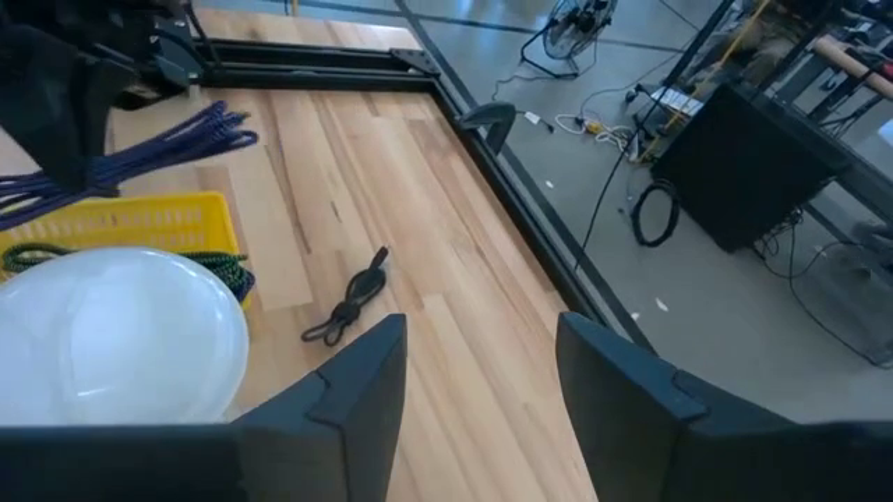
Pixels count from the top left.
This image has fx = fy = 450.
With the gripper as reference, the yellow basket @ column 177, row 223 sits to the left.
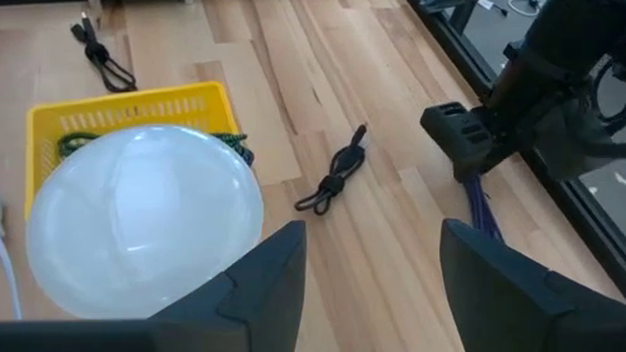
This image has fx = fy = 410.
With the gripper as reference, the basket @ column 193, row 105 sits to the left.
